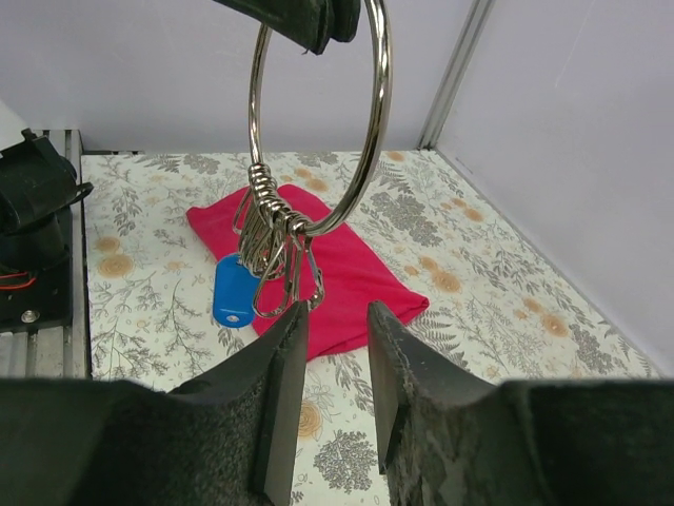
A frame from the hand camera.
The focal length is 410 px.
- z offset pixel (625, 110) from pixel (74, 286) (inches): 6.0
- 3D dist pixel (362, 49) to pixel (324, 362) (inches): 23.8
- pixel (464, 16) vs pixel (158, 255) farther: pixel (464, 16)
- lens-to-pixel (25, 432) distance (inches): 1.3
